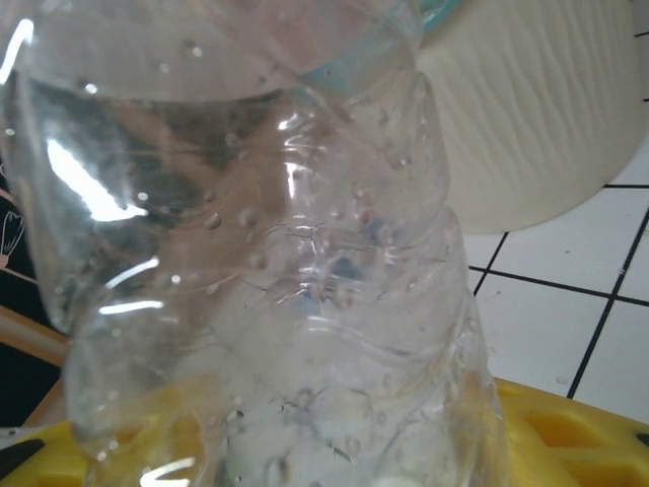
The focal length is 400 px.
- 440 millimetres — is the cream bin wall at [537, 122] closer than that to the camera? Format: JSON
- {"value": true}
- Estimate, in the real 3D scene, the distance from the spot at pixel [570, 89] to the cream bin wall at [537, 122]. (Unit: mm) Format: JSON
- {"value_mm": 27}
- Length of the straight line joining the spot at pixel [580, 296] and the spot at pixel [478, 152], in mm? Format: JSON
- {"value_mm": 130}
